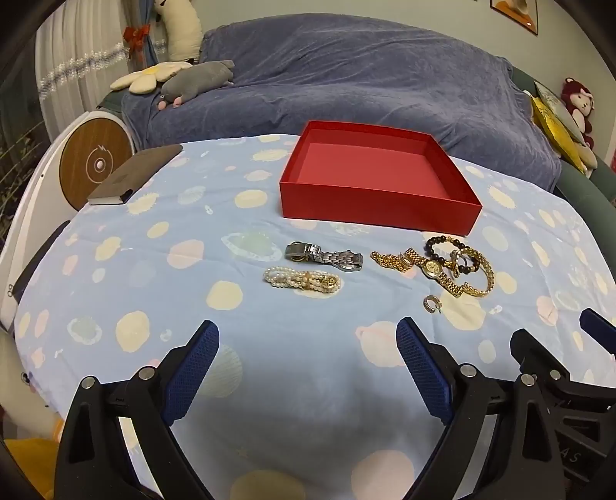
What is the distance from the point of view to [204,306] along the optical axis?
0.660 feet

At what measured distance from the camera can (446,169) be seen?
31.6cm

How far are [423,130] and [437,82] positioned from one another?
0.52 metres

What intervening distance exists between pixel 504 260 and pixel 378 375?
0.759 feet

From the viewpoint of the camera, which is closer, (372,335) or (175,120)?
(372,335)

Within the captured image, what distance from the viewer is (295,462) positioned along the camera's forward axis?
0.388 feet

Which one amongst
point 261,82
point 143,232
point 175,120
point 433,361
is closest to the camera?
point 433,361

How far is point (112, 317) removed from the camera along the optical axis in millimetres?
185

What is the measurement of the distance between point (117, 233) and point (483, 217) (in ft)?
1.83

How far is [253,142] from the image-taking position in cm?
44.6

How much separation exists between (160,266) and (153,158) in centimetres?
33.6

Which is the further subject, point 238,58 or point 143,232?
point 238,58

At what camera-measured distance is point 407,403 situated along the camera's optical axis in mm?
144

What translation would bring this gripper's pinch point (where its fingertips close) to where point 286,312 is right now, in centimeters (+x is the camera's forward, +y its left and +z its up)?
(6.9, 1.9, -1.2)

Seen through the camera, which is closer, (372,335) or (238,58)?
(372,335)

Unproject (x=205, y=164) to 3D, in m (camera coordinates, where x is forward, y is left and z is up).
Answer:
(0.390, 0.194, 0.175)

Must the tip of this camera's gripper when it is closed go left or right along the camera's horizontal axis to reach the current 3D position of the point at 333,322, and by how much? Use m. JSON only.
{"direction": "right", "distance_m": 0.020}

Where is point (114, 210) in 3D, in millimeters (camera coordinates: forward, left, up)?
(314, 346, 85)

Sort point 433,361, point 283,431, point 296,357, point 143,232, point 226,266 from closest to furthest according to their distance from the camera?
1. point 433,361
2. point 283,431
3. point 296,357
4. point 226,266
5. point 143,232

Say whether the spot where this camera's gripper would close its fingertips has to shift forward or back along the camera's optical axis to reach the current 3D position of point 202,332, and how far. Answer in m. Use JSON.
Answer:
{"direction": "back", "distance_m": 0.034}

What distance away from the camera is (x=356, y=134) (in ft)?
1.32

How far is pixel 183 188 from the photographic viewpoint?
33.7 centimetres

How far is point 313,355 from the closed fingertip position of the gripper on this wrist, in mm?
59

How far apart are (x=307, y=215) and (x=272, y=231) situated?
44 millimetres

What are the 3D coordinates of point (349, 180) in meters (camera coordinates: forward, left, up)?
(0.335, -0.058, 0.114)

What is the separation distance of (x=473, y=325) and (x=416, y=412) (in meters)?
0.10

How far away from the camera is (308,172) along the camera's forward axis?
35.2cm
